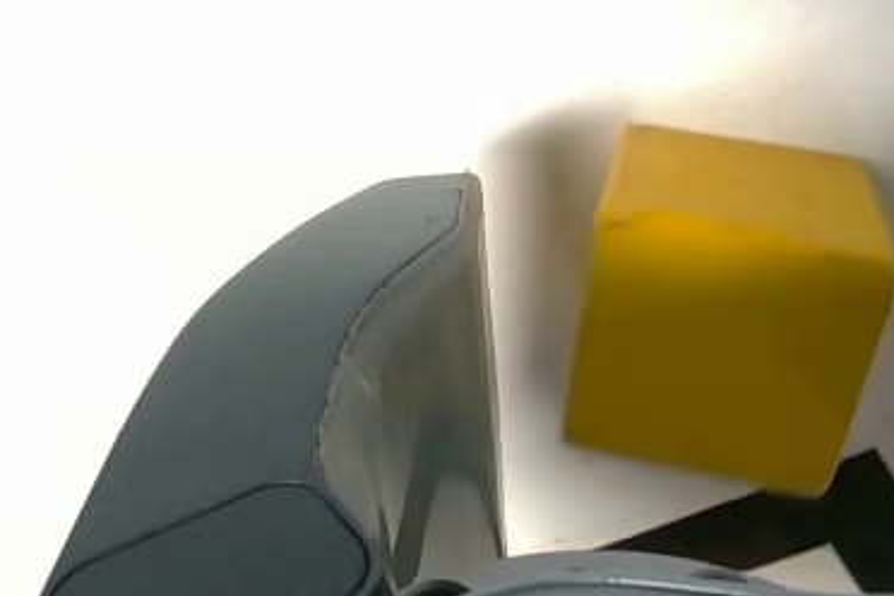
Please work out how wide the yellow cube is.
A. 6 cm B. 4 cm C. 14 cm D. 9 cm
B
